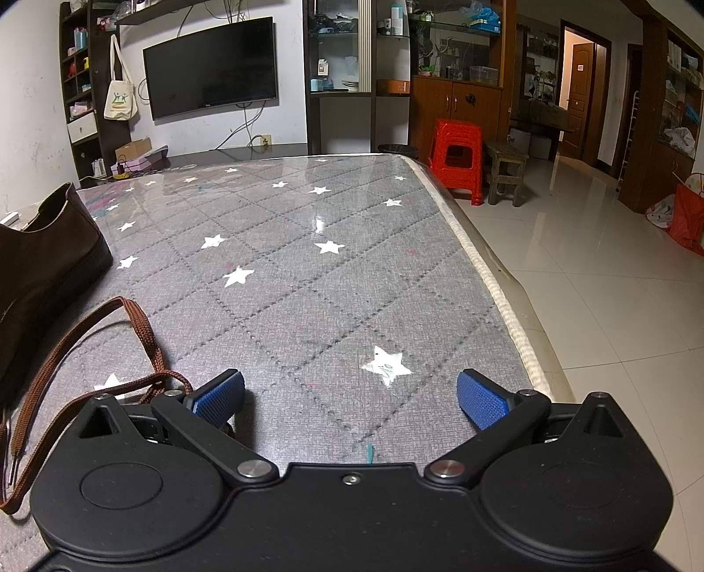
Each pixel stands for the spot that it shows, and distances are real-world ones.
Tell me how far it is between pixel x=495, y=444 and pixel x=218, y=218.
314 mm

What's the distance from my viewpoint to pixel x=495, y=444?
60 mm

Does pixel x=351, y=317 appear closer to the camera than pixel x=388, y=384 in this picture?
no

Please compute the straight-line distance between pixel x=476, y=121 and pixel x=351, y=317.
2195 mm

Which one is deeper in the image, pixel x=218, y=218 or pixel x=398, y=51?
pixel x=398, y=51

how far between pixel x=398, y=51 and pixel x=388, y=384
2139 mm

